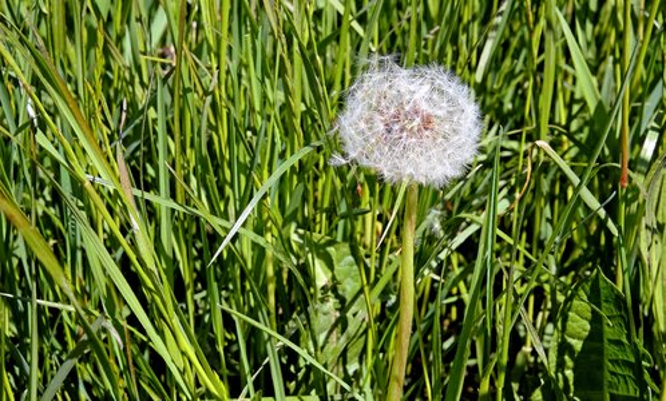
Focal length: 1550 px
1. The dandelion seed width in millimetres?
42
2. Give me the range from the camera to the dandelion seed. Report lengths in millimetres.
463
